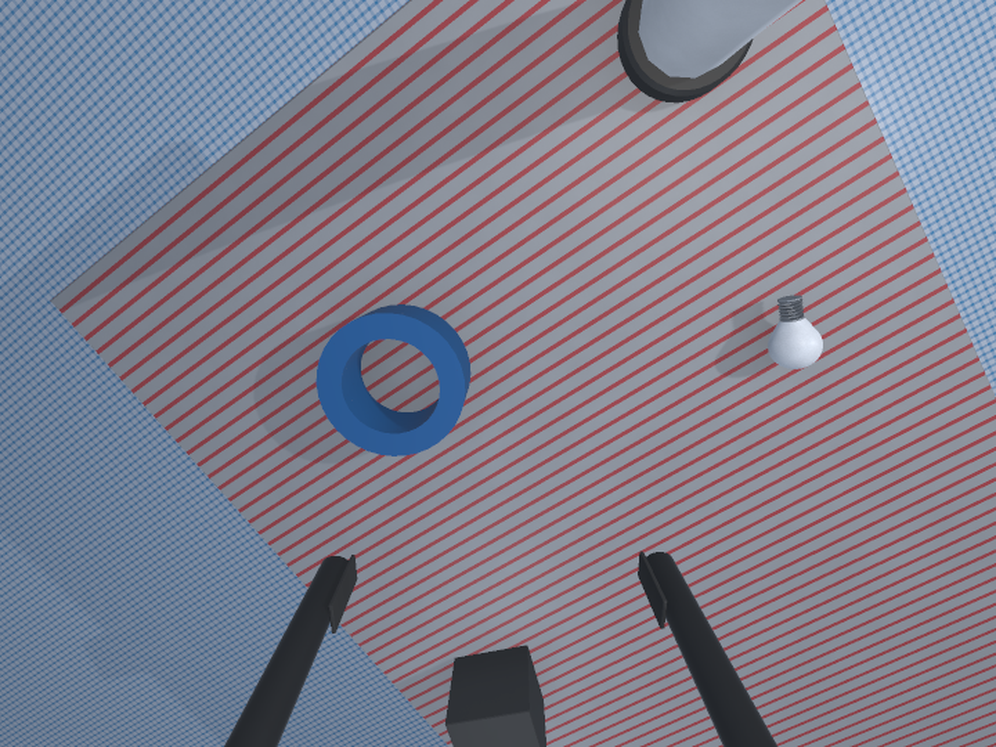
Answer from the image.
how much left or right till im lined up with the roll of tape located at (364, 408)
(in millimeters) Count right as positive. -108
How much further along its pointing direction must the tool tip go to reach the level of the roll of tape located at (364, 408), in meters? 0.242
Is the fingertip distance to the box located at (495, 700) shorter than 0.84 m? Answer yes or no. Yes.
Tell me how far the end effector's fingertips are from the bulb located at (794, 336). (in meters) 0.320
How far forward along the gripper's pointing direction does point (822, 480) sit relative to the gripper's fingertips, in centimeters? 25.3
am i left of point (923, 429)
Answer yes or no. Yes.
